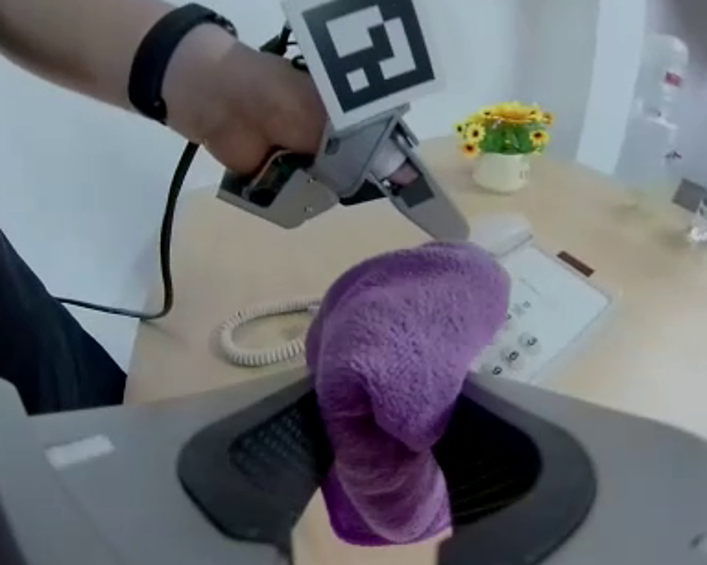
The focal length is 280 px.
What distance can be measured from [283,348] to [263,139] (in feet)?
0.623

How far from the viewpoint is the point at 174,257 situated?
0.430 meters

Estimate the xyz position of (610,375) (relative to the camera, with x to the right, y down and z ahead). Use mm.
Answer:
(233, 99, 196)

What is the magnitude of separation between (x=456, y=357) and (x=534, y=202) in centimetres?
50.0

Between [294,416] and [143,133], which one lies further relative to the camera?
[143,133]

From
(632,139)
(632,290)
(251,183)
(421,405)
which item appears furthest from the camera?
(632,139)

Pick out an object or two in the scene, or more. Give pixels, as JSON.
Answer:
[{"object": "cord", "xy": [235, 346]}]

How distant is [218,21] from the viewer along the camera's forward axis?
0.108 metres

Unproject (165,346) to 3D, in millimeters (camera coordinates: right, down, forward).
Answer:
(-213, 77, 295)

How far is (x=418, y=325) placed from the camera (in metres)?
0.084

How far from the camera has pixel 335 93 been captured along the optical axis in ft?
0.366

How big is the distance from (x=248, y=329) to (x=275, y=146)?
0.693 ft

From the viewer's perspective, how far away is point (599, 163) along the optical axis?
0.916 metres

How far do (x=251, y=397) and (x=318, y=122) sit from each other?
125 mm

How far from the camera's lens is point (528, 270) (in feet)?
0.762

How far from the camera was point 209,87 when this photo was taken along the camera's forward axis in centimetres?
11.9

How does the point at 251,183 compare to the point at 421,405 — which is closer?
the point at 421,405

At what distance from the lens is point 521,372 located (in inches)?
7.27
